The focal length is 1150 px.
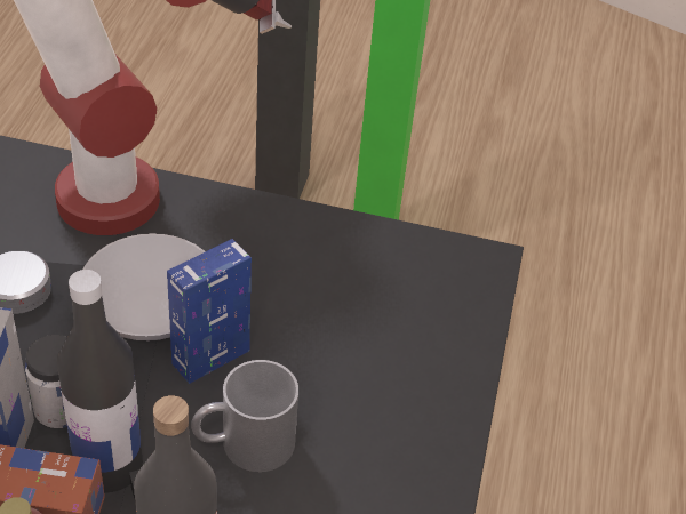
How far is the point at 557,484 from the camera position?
2.38m

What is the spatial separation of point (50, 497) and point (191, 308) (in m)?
0.26

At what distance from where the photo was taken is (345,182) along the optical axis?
2.99 m

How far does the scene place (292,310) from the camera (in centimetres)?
147.4

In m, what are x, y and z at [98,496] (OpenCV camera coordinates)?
(-0.262, 0.257, 1.229)

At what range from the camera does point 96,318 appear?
3.598 feet

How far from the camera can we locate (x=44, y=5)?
128.4 cm

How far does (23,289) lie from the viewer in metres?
1.42

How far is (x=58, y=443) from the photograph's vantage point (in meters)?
1.30

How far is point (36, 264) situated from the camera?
1.45 meters

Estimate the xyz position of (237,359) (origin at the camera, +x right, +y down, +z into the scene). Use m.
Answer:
(-0.130, 0.126, 1.411)

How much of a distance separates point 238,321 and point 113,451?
23.2 cm

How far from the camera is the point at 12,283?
1.42m

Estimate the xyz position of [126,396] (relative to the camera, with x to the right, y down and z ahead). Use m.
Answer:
(-0.221, 0.143, 1.170)
